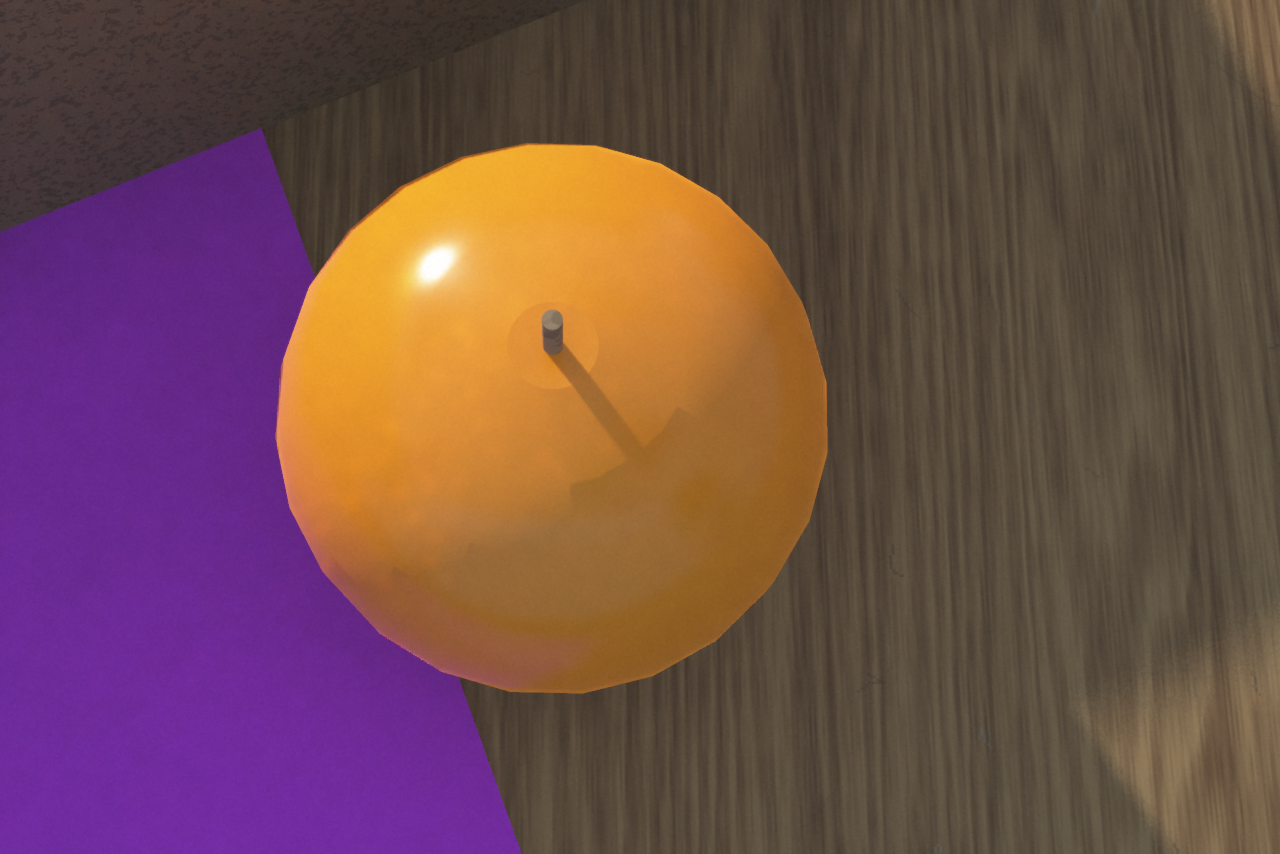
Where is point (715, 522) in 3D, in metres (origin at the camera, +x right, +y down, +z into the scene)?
(0.010, 0.012, 0.206)

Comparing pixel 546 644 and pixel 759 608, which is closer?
pixel 546 644

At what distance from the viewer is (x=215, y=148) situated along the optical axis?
28.1cm

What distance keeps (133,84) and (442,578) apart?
101 millimetres

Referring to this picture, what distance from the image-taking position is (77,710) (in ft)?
0.84

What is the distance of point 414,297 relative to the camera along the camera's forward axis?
20.4 cm

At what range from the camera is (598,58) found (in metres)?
0.29

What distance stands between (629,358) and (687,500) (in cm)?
1.9

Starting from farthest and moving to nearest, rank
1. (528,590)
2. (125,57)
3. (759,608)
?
(759,608), (125,57), (528,590)

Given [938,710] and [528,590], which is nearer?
[528,590]

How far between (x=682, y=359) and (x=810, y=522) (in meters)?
0.07

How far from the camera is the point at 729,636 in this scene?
0.27 metres

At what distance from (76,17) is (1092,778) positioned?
19.2cm

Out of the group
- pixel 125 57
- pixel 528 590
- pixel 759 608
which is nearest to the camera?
pixel 528 590

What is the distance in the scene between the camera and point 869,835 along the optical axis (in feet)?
0.85

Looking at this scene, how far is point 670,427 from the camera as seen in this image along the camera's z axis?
201 millimetres

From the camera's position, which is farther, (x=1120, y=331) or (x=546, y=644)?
(x=1120, y=331)

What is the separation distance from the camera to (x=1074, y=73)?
0.958 ft

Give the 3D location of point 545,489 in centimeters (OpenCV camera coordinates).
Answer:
(-1.1, 0.8, 19.8)

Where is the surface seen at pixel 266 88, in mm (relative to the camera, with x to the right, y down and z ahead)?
(-62, -56, 270)

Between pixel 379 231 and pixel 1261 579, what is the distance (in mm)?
157

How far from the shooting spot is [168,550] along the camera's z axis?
26.3 centimetres

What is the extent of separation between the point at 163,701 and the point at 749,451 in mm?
110
